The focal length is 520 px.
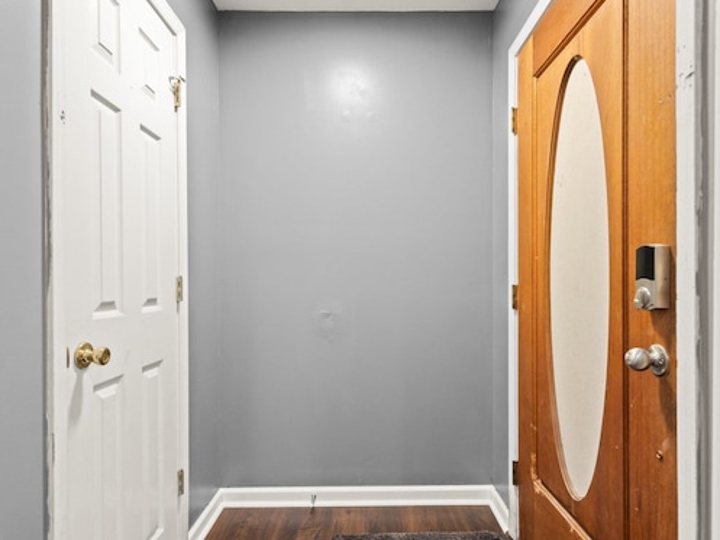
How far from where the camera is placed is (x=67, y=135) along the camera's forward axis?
125 cm

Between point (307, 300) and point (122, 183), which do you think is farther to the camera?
point (307, 300)

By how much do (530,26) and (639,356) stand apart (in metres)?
1.43

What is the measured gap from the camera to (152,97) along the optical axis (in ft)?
5.96

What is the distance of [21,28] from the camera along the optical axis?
1.10 metres

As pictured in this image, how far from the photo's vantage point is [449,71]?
264 cm

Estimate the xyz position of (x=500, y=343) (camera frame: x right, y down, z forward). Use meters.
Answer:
(0.66, 0.35, 2.44)

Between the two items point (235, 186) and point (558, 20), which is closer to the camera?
point (558, 20)

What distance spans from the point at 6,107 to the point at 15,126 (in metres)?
0.04

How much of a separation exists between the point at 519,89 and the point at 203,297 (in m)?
1.62

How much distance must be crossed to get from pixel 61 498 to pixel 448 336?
1.82 meters

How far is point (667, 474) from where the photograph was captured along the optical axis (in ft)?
3.57

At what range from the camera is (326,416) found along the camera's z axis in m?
2.59

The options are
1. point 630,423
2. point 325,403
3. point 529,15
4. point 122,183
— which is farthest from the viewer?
point 325,403

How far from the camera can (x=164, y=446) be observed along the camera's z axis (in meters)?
1.87

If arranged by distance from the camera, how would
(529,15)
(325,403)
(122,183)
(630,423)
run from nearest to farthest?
(630,423) < (122,183) < (529,15) < (325,403)

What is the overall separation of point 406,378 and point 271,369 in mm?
675

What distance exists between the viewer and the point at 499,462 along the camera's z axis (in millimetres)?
2445

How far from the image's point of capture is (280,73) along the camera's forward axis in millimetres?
2635

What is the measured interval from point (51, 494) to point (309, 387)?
59.3 inches

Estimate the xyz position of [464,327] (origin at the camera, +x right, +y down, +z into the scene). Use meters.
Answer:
(0.52, 0.29, 2.60)

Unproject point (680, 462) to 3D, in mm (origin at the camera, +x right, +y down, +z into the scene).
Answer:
(633, 381, 1020)

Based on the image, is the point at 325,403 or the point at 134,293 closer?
the point at 134,293
